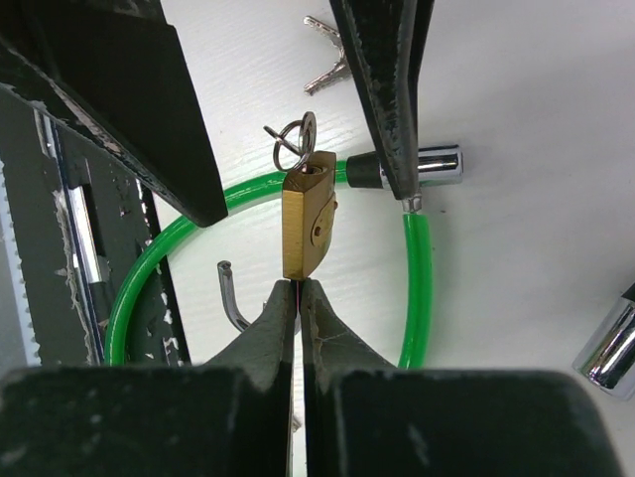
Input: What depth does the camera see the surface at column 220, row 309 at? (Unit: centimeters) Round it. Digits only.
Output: 26
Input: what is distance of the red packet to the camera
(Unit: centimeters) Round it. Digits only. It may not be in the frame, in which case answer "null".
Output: null
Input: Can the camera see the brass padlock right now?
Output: Yes.
